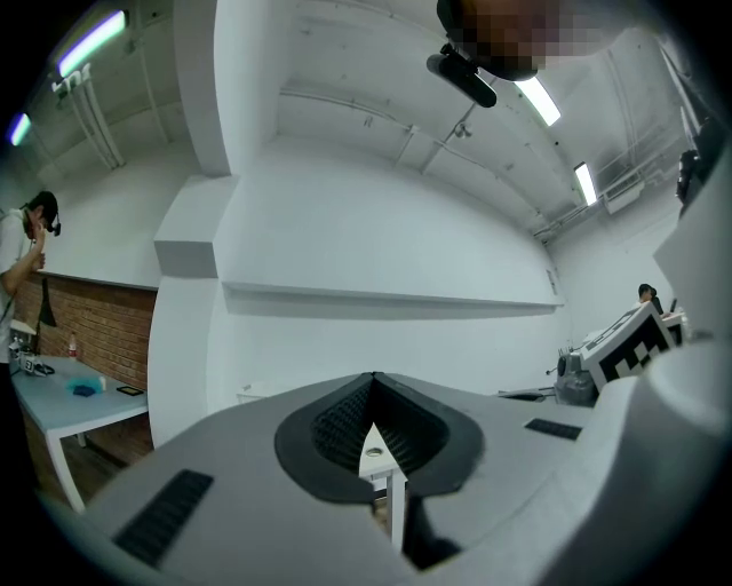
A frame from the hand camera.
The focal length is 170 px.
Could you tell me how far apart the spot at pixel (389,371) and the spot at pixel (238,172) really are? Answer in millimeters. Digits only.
1658

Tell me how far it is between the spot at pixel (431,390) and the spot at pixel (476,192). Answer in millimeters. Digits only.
2859

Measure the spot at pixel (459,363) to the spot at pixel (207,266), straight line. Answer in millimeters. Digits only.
1802

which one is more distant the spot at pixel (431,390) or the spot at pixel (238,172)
spot at pixel (238,172)

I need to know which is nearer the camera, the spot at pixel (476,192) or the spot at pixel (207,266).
spot at pixel (207,266)

